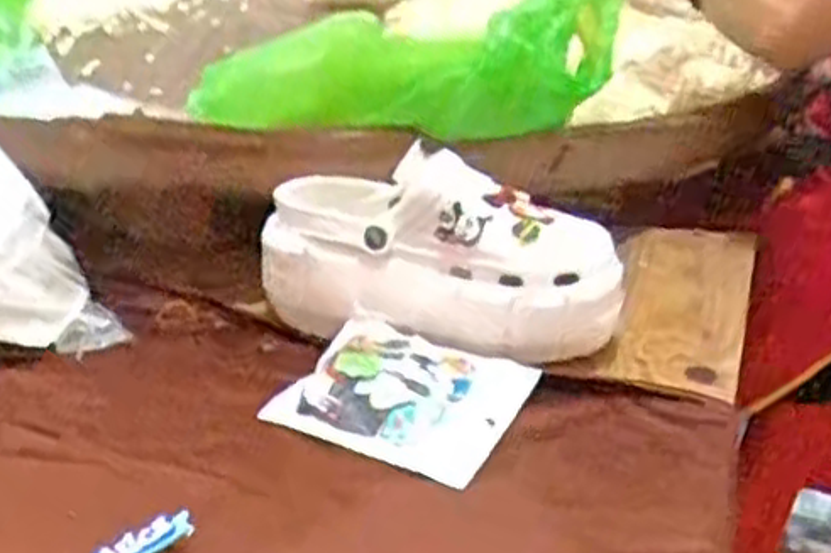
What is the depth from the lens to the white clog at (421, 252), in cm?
70.2
